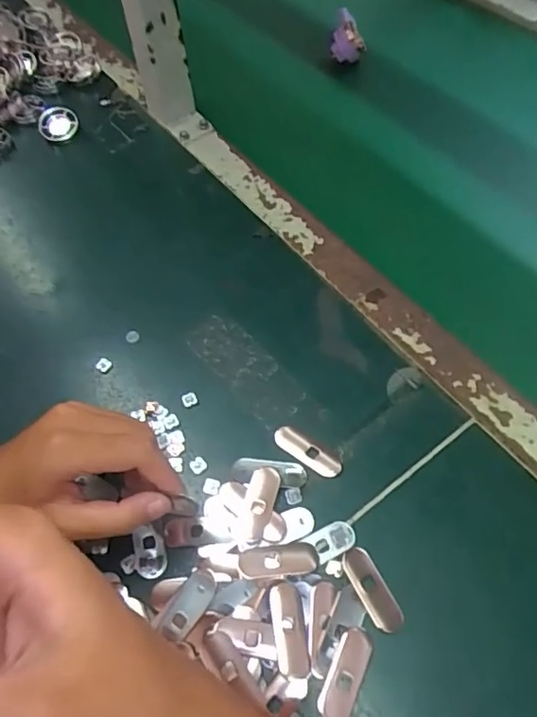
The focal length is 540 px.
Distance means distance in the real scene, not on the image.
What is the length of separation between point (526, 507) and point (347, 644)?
0.14 meters

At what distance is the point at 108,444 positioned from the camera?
0.28m

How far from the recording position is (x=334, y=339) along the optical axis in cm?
42.3

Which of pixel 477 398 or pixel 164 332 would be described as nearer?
pixel 477 398

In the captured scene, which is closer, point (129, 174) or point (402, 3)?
point (129, 174)

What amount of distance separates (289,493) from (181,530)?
0.241 feet

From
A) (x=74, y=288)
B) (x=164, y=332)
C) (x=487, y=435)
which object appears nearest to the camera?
(x=487, y=435)

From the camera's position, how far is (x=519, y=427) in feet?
1.25

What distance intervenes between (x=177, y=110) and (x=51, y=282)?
0.22 metres

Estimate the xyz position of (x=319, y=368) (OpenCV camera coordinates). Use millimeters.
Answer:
(38, 8, 412)

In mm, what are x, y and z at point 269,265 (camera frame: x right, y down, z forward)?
(1, -79, 465)

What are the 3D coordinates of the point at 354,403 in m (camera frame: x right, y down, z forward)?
(0.062, 0.033, 0.395)

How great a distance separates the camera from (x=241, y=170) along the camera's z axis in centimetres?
52.5

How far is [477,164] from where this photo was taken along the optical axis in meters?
0.55

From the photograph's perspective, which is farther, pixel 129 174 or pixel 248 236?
pixel 129 174

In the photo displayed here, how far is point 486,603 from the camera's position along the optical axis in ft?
1.06

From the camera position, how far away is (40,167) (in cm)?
55.3

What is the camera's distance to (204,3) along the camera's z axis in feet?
2.25

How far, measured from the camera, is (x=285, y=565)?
0.34m

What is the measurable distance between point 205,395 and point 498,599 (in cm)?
23.0

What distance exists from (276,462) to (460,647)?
154 mm

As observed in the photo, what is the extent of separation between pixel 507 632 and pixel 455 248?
323 millimetres

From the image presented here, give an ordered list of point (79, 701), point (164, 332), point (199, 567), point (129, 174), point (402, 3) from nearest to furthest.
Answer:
1. point (79, 701)
2. point (199, 567)
3. point (164, 332)
4. point (129, 174)
5. point (402, 3)
